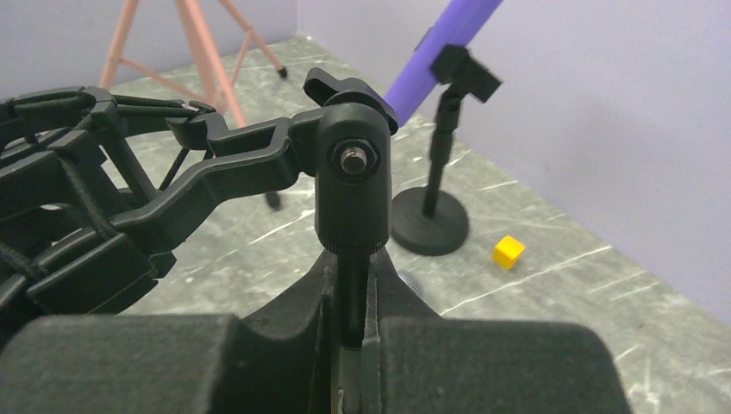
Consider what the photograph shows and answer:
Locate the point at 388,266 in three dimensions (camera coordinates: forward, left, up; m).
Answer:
(0.115, -0.005, -0.019)

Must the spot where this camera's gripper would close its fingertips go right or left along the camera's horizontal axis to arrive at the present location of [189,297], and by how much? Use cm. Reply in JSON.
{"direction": "left", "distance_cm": 19.7}

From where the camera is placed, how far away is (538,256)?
465 millimetres

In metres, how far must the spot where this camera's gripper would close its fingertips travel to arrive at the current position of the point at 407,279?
0.281

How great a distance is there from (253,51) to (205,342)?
905 millimetres

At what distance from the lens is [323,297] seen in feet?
0.297

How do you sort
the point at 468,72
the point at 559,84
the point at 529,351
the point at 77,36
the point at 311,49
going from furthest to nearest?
the point at 311,49
the point at 77,36
the point at 559,84
the point at 468,72
the point at 529,351

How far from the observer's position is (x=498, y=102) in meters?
0.539

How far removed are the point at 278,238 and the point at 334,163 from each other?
402 mm

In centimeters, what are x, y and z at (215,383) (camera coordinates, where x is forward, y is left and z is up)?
(3.7, 1.6, -1.8)

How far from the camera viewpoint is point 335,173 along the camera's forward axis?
0.293 ft

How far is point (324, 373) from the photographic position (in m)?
0.087

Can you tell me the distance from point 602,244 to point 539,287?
123 mm

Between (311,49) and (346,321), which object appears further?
(311,49)

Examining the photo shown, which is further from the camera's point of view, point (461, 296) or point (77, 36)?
point (77, 36)

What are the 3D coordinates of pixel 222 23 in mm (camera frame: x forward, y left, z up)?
(800, 322, 391)

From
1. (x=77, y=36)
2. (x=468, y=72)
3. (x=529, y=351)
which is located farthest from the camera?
(x=77, y=36)

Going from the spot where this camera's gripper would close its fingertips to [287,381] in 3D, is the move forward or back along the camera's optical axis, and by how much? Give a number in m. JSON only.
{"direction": "back", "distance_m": 0.095}

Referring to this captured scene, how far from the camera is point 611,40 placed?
15.52 inches

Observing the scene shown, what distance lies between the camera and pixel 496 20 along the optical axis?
492mm

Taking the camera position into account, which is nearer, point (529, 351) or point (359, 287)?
point (529, 351)

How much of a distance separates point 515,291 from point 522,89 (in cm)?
26.8

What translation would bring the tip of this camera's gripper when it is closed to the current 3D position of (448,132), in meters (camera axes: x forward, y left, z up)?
(0.232, -0.084, 0.093)

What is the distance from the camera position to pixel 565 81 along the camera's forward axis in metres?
0.453

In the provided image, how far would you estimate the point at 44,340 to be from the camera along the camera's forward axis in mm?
33

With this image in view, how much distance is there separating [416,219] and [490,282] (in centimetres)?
11.7

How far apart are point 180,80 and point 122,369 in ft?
2.723
